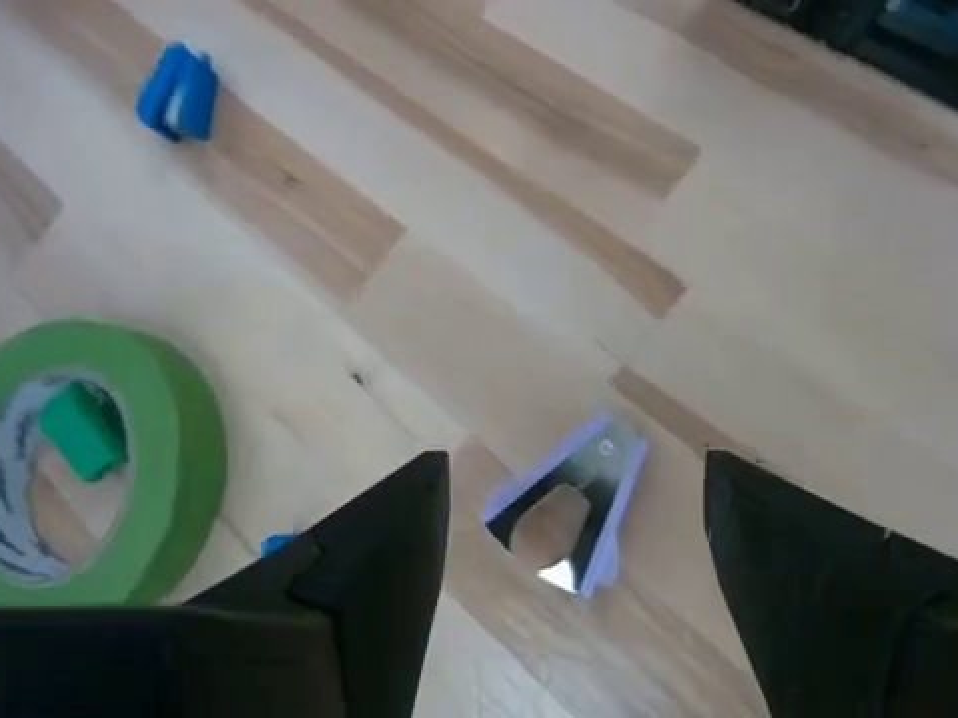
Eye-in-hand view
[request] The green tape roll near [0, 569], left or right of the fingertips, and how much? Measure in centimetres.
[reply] 20.6 cm left
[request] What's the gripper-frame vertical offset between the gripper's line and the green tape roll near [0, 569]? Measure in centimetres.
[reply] 9.9 cm down
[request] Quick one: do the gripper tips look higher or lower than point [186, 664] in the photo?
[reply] higher
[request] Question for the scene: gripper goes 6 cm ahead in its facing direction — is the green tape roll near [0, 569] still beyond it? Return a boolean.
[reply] true
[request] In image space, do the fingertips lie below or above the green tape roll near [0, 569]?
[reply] above
